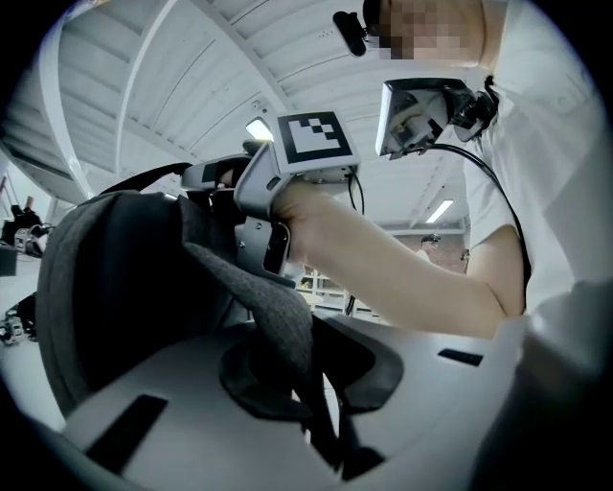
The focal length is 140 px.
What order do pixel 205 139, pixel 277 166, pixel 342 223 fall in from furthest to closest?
pixel 205 139 > pixel 342 223 > pixel 277 166

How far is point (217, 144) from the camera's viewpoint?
160.3cm

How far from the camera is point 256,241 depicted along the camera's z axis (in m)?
0.147

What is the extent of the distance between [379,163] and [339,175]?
8.360 ft

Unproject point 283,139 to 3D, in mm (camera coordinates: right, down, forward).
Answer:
(-21, -97, 116)

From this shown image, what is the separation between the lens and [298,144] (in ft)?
0.384

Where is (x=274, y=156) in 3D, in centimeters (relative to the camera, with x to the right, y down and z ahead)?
(-2.9, -7.9, 11.7)

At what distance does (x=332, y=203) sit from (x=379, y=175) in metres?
2.804

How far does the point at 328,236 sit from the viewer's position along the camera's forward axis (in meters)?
0.146

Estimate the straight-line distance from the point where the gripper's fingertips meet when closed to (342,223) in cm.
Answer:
8.6

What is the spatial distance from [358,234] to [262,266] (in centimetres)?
10.3

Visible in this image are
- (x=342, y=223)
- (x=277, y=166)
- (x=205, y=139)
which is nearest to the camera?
(x=277, y=166)

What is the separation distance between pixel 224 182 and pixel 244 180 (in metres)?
0.049

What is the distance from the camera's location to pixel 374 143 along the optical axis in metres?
1.658

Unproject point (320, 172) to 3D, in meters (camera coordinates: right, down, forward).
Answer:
(0.014, -0.069, 0.129)

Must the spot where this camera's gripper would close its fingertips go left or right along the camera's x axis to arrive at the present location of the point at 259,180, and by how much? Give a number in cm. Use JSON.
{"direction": "left", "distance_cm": 5.0}

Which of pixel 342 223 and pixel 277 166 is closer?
pixel 277 166

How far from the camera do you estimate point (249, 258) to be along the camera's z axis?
0.149 meters

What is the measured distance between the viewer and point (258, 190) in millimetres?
120

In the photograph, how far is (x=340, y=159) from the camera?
4.71 inches

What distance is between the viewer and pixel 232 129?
1.416 meters

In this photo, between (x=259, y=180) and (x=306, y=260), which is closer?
(x=259, y=180)

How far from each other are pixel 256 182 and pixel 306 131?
0.226ft

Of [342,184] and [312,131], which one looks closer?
[312,131]

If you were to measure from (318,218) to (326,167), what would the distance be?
1.98 inches

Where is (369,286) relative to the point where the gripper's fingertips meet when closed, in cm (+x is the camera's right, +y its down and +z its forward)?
(5.7, -1.0, 2.8)
